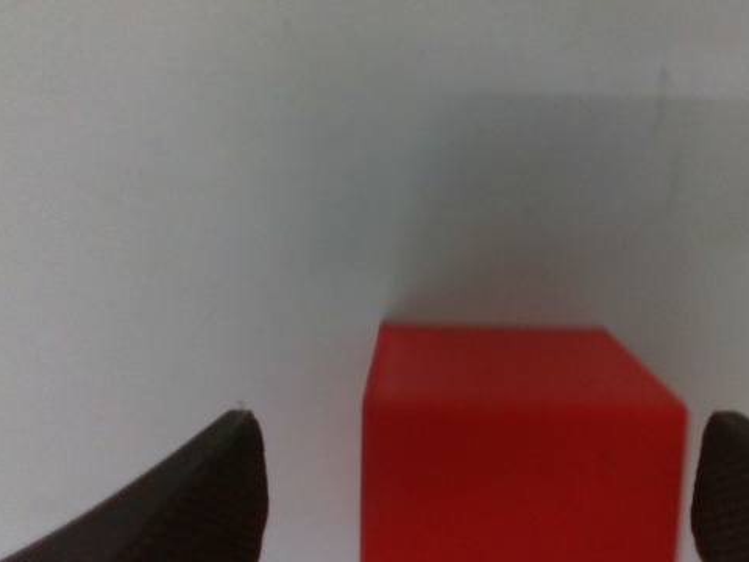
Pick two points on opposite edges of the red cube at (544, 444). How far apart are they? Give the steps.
Actual span ≈ 5.4 cm
Edge pixels: (362, 442), (683, 447)
Apparent span = sqrt((683 - 362)^2 + (447 - 442)^2) = 321 px
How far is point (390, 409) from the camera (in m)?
0.105
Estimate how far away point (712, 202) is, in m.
0.147
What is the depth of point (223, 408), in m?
0.150
